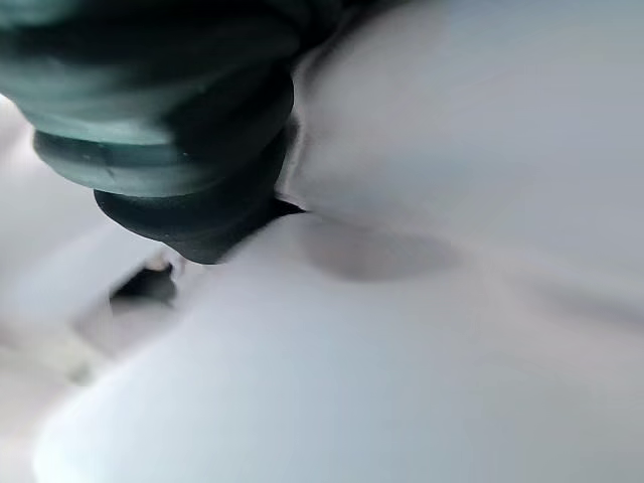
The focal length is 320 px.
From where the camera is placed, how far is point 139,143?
6.2cm

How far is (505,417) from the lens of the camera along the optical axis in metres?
0.08

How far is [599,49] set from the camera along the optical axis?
0.08 m

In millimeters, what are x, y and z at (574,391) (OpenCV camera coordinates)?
(71, 36, 85)

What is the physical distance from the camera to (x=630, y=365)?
91 millimetres

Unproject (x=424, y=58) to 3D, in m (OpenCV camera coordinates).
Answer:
(0.023, -0.039, 0.063)

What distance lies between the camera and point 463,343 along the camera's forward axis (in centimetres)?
8.9

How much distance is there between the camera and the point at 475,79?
0.07 metres

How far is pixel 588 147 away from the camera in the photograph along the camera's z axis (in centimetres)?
7.3

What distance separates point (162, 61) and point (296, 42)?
0.076 ft

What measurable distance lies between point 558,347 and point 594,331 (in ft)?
0.04

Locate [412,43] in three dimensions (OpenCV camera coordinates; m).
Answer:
(0.020, -0.040, 0.061)

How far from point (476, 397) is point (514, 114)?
7.1 centimetres

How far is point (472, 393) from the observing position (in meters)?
0.09

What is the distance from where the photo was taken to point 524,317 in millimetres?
88

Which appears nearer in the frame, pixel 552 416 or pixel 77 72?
pixel 77 72

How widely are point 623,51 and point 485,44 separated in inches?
1.91

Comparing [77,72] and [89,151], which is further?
[89,151]

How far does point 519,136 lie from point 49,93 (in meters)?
0.10

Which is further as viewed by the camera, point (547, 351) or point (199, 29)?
point (547, 351)

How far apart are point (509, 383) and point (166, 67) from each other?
10.3 cm
